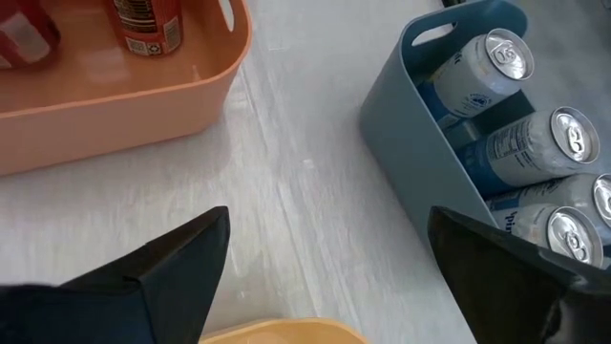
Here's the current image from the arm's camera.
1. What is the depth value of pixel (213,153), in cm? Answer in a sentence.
The image puts pixel (213,153) at a depth of 31.4 centimeters.
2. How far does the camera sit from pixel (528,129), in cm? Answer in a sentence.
In this image, the depth of pixel (528,129) is roughly 28.8 centimeters.
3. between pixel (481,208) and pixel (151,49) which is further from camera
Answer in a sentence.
Of pixel (481,208) and pixel (151,49), the more remote from the camera is pixel (151,49).
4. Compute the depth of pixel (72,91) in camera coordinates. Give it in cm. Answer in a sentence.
Relative to the camera, pixel (72,91) sits at a depth of 28.8 centimeters.
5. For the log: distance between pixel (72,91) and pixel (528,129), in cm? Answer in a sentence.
Going straight from pixel (72,91) to pixel (528,129) covers 42.9 centimeters.
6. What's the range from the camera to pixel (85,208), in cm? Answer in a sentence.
The camera sees pixel (85,208) at a depth of 27.0 centimeters.
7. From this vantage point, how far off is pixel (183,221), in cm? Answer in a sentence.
Pixel (183,221) has a depth from the camera of 28.9 centimeters.
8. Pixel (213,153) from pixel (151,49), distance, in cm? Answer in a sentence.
In the real scene, pixel (213,153) and pixel (151,49) are separated by 11.7 centimeters, point to point.
